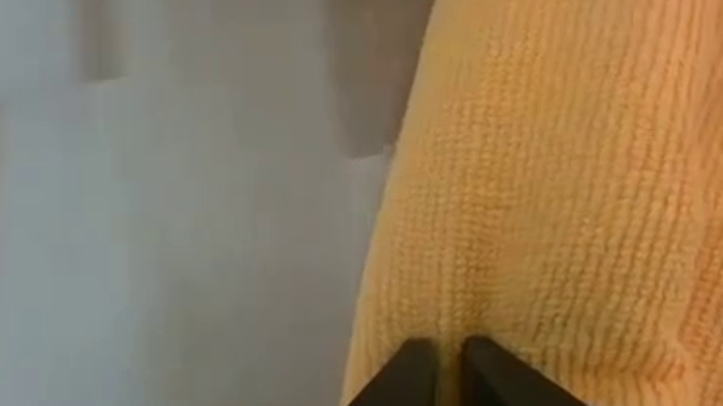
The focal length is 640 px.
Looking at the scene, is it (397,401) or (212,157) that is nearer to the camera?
(397,401)

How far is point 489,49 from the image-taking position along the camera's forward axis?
0.107 meters

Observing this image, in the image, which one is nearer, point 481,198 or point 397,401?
point 397,401

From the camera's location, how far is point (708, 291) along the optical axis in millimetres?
100

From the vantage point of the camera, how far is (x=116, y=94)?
122 millimetres

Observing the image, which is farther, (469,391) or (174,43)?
(174,43)

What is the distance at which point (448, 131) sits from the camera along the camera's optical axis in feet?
0.342

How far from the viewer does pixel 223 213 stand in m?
0.115

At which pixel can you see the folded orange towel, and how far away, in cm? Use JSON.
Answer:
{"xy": [657, 194], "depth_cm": 9.6}

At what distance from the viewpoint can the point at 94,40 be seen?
125mm

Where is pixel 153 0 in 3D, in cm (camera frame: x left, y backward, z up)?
(3.9, -12.5, 3.8)

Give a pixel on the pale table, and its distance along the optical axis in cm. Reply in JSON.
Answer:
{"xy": [53, 293], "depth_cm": 11.5}

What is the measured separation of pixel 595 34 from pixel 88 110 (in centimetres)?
9.1

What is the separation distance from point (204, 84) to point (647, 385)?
9.2 cm

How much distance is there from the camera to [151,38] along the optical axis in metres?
0.124

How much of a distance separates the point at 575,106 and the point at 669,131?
0.049 ft

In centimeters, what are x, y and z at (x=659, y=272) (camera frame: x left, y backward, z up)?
(-4.5, -9.4, -1.0)

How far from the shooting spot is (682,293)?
0.095 metres
